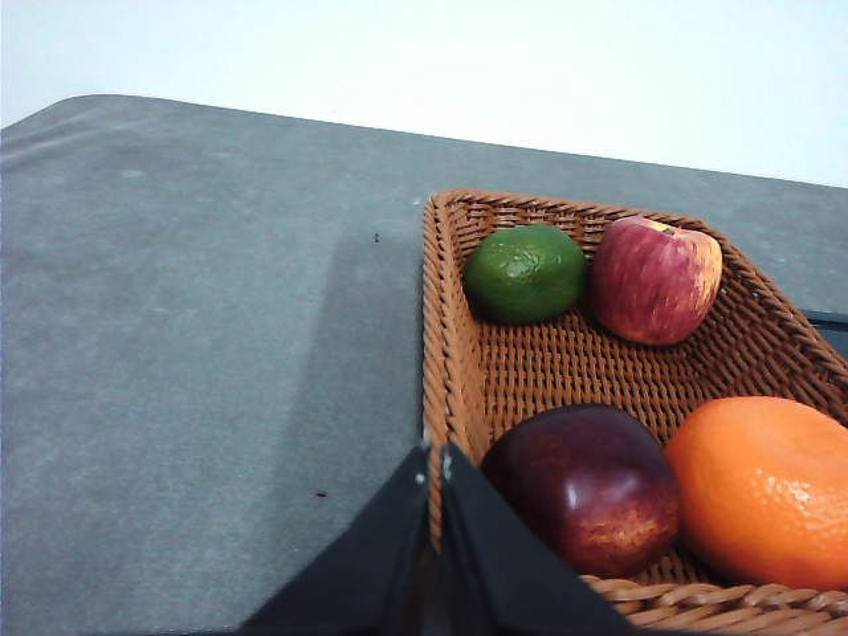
<question>After trading the spots of the orange located at (758,463) and the dark red apple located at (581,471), which way would the orange located at (758,463) have moved in the picture, left or right? Format: JSON</question>
<answer>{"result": "left"}</answer>
<question>If they were exactly equal in size, which would fill less of the frame: the green fruit located at (525,270) or the dark red apple? Format: JSON</question>
<answer>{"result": "the green fruit"}</answer>
<question>Using a depth slice that isolates whichever of the orange located at (758,463) and the green fruit located at (525,270) is nearer, would the slice exclude the green fruit located at (525,270)? Format: JSON</question>
<answer>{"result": "yes"}</answer>
<question>Which half of the frame is the better place to drop a tool that must not touch the dark red apple, left or right? Format: JSON</question>
<answer>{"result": "left"}</answer>
<question>With y growing downward, would a filter keeping objects whose y is greater than the y of the dark red apple keep the green fruit located at (525,270)? Format: JSON</question>
<answer>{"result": "no"}</answer>
<question>With image x growing to the right, if the target is the green fruit located at (525,270) and the gripper is at the orange located at (758,463), is the error (target x minus gripper x) negative or positive? Format: JSON</question>
<answer>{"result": "negative"}</answer>
